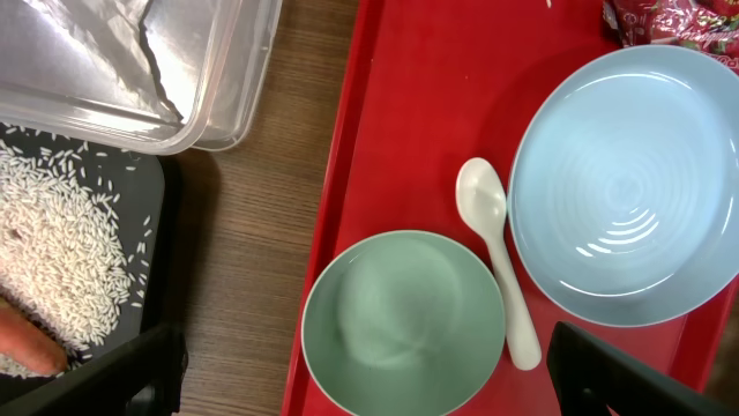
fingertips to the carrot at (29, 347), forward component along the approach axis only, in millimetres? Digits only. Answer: 97
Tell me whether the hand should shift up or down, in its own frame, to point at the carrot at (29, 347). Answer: down
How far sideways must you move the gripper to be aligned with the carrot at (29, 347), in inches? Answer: 8.3 to the left
